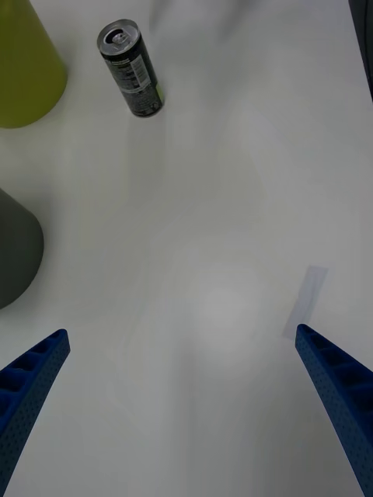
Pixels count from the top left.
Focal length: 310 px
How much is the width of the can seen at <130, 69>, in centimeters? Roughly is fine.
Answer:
5
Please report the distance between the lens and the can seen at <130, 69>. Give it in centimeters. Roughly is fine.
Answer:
37
